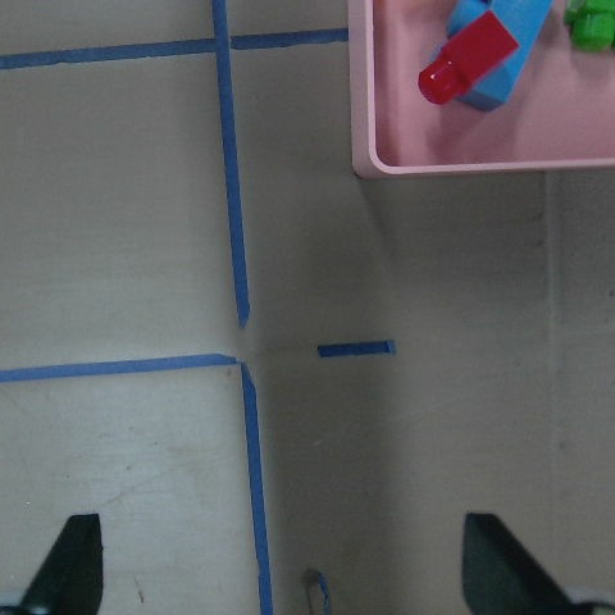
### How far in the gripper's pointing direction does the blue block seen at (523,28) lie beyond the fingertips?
around 27.4 centimeters

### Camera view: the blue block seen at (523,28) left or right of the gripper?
right

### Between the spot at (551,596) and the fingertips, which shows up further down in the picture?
the spot at (551,596)

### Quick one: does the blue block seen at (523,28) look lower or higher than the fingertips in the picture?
higher

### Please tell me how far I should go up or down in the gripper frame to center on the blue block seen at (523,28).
up 22.1 centimeters

